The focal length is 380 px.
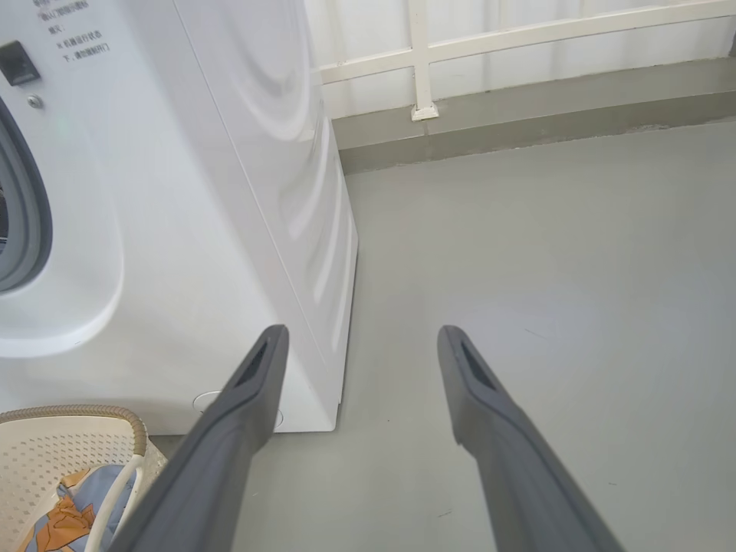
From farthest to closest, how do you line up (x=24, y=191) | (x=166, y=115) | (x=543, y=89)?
(x=543, y=89) > (x=24, y=191) > (x=166, y=115)

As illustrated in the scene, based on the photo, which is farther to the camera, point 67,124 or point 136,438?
point 136,438

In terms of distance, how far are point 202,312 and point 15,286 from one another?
20.2cm

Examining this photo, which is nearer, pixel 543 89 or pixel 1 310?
pixel 1 310

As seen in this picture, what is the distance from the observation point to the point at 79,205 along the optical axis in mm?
271

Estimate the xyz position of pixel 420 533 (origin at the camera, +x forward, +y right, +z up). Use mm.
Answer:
(375, 53, -259)

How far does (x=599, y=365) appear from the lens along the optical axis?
19.00 inches

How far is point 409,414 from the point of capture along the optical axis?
0.48 metres

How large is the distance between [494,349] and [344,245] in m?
0.28

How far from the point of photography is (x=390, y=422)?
0.48 meters

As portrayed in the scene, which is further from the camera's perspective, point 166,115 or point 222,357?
point 222,357

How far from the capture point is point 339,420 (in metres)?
0.49

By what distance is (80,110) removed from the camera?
20.7 cm

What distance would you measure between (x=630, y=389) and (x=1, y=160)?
0.65 m

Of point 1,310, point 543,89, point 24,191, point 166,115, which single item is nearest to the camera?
point 166,115

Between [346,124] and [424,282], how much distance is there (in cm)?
59.3

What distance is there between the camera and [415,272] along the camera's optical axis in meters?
0.70

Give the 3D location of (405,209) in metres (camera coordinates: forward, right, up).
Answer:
(0.860, 0.088, 0.151)

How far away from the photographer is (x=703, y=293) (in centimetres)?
53.6

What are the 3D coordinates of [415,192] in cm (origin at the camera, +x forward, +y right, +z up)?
(90.9, 11.5, 20.2)

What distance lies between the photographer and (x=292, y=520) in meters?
0.41

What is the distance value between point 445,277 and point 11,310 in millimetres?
597

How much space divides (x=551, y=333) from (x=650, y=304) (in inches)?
5.83
